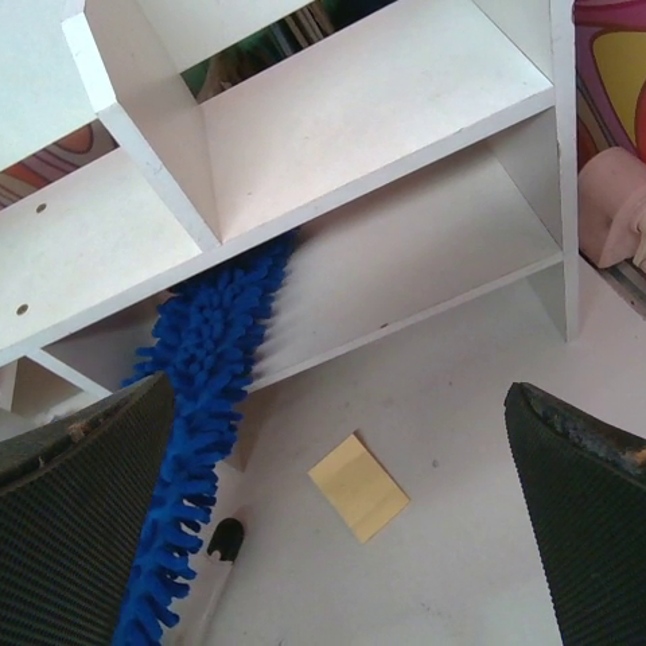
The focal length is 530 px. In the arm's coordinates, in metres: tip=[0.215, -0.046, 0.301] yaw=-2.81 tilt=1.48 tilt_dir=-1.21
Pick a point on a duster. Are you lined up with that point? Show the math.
Duster: pixel (205, 365)
Going straight down, the gripper lands at: (492, 573)
Gap right in the image: about -0.149 m
Gap up in the image: about 0.110 m
Image right, in the arm's axes = (cos(yaw), sin(yaw)) = (cos(-2.81), sin(-2.81)) = (-0.946, -0.326)
Image up, in the arm's axes = (-sin(yaw), cos(yaw)) = (0.326, -0.946)
Move = gap right * image right + gap up * image up = -0.149 * (-0.946, -0.326) + 0.110 * (0.326, -0.946) = (0.177, -0.055) m
New position = tip + move = (0.215, -0.046) + (0.177, -0.055) = (0.392, -0.101) m
Length of the move = sqrt(0.177^2 + (-0.055)^2) = 0.185 m
Lined up (within 0.02 m)? 0.185 >= 0.02, so no
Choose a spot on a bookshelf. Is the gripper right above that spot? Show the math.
Bookshelf: pixel (360, 121)
Going straight down, the gripper lands at: (492, 573)
Gap right in the image: about -0.008 m
Gap up in the image: about 0.189 m
Image right, in the arm's axes = (cos(yaw), sin(yaw)) = (cos(-2.81), sin(-2.81)) = (-0.946, -0.326)
Image up, in the arm's axes = (-sin(yaw), cos(yaw)) = (0.326, -0.946)
Move = gap right * image right + gap up * image up = -0.008 * (-0.946, -0.326) + 0.189 * (0.326, -0.946) = (0.069, -0.176) m
New position = tip + move = (0.215, -0.046) + (0.069, -0.176) = (0.284, -0.222) m
Length of the move = sqrt(0.069^2 + (-0.176)^2) = 0.189 m
Lined up (within 0.02 m)? 0.189 >= 0.02, so no
